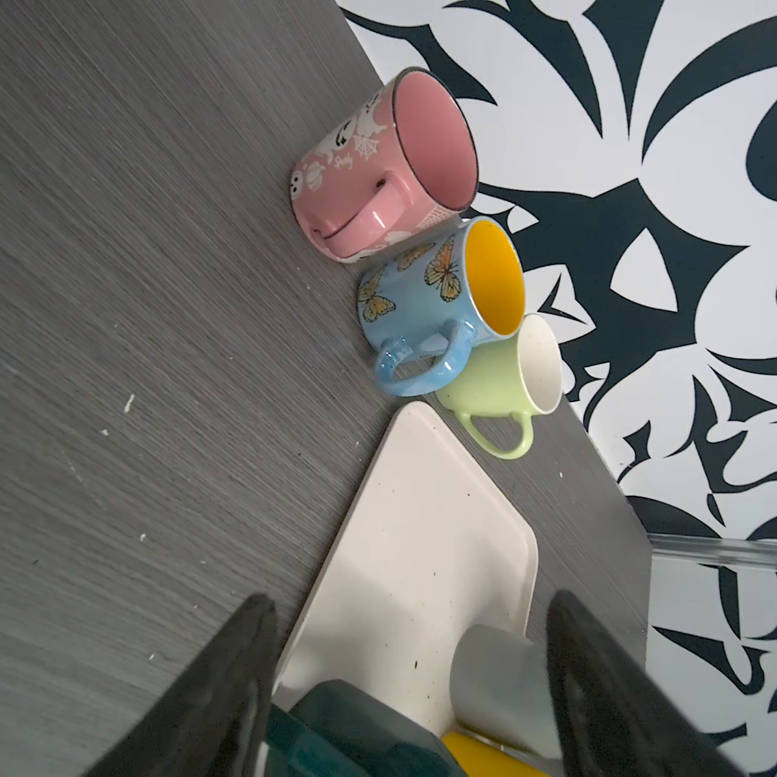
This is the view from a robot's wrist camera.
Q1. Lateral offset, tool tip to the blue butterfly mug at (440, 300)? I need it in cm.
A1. right 2.7

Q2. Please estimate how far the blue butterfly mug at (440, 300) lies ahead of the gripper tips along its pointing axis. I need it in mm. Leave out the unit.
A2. 230

